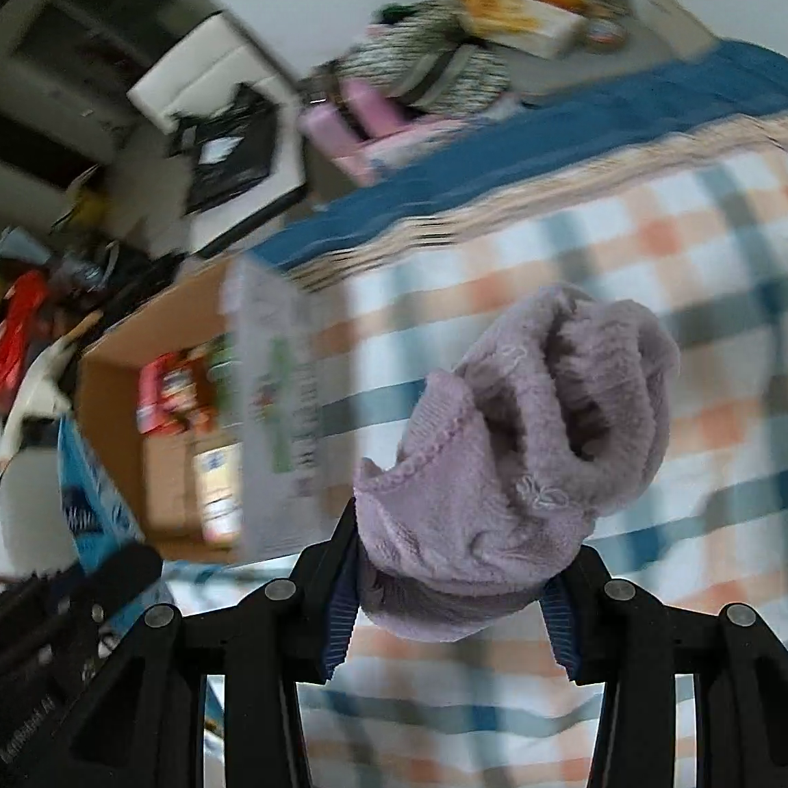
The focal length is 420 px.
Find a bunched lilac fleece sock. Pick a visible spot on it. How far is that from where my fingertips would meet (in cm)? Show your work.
Where the fingertips would meet: at (452, 516), depth ≈ 12.9 cm
Bunched lilac fleece sock: at (520, 429), depth ≈ 7.7 cm
Ahead = object depth − fingertip depth = 7.7 − 12.9 = -5.2 cm
Right of the fingertips ≈ 1.2 cm
Down from the fingertips ≈ -3.1 cm
Distance = √(ahead² + right² + down²) = √((-5.2)² + 1.2² + (-3.1)²) = 6.2 cm
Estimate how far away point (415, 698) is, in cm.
29.1
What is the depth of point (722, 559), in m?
0.239
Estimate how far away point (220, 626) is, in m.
0.064
